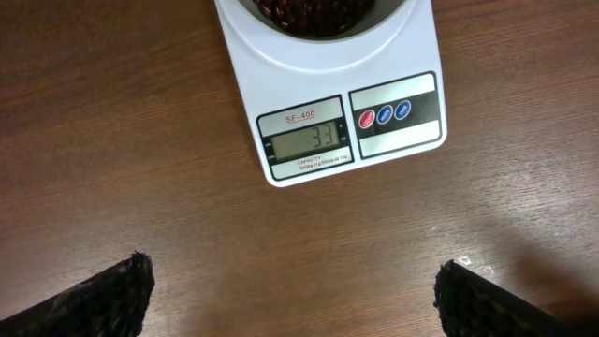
<question>Using a camera-centered coordinate system with x right, y down, z forward, where is the display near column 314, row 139, in centimeters?</question>
<answer>(1.2, -2.4, 24.2)</answer>
